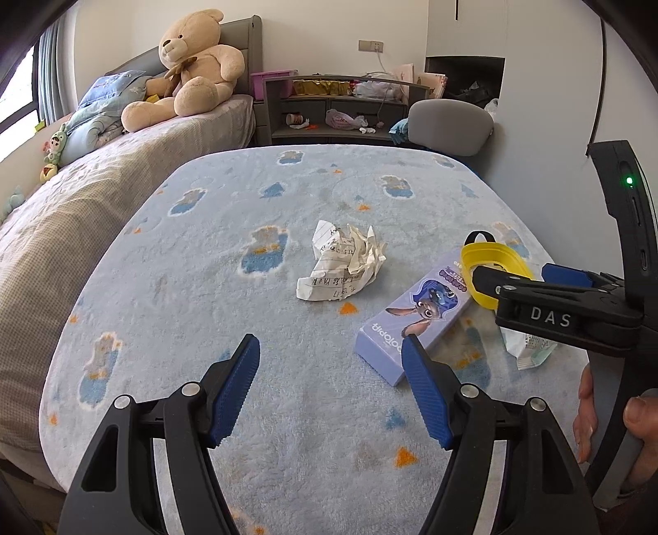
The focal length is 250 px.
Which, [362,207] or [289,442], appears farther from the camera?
[362,207]

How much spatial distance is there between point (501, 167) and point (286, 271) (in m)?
0.949

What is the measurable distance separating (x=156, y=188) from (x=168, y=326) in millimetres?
574

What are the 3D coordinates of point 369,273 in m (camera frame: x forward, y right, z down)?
(0.218, 0.034, -0.006)

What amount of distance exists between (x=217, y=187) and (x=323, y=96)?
4.431ft

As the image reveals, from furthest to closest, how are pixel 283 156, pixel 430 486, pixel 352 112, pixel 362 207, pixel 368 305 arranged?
pixel 352 112, pixel 283 156, pixel 362 207, pixel 368 305, pixel 430 486

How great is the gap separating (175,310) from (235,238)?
115 millimetres

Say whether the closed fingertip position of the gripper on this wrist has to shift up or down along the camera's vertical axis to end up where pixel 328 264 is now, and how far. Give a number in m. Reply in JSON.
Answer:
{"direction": "up", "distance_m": 0.049}

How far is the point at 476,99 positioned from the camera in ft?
3.285

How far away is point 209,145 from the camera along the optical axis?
82.2 cm

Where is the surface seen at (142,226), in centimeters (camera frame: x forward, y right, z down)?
(31.2, -29.6, -8.6)

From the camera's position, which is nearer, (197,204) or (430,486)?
(430,486)

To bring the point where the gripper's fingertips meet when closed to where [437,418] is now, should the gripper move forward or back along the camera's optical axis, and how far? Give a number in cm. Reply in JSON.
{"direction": "back", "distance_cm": 6.0}

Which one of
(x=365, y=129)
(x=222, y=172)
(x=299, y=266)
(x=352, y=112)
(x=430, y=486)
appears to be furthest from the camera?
(x=352, y=112)

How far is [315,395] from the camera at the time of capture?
0.167m

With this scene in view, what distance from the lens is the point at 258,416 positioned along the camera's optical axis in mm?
154

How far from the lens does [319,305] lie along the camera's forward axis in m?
0.222

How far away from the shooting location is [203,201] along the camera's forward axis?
352 mm

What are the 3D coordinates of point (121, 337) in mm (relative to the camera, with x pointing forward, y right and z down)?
(185, -209, 56)

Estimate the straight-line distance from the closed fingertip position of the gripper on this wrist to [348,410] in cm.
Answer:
6.4

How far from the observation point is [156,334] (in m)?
0.191

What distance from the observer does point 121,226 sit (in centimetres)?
43.5

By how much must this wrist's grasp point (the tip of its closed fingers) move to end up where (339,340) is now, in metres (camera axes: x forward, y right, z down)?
(0.069, 0.007, 0.012)

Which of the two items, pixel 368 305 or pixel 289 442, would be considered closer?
pixel 289 442

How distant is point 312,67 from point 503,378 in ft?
6.383

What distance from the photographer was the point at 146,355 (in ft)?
0.577

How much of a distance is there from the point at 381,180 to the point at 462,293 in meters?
0.279
